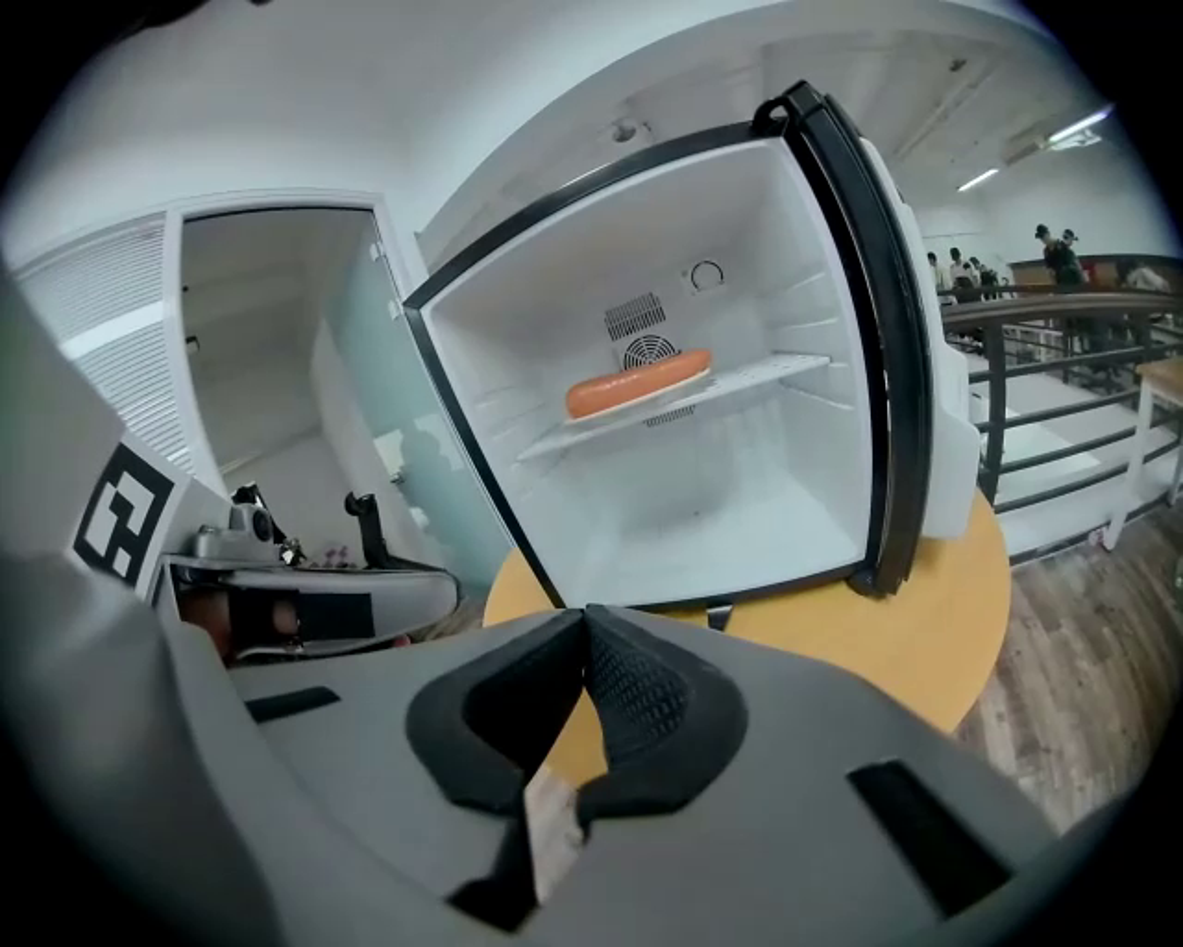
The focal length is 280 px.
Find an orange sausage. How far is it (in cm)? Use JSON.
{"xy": [594, 396], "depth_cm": 30.5}
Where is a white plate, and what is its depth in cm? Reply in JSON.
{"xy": [658, 396], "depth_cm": 28.3}
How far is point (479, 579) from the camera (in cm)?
180.5
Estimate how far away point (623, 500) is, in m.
0.50
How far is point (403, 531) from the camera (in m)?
1.96
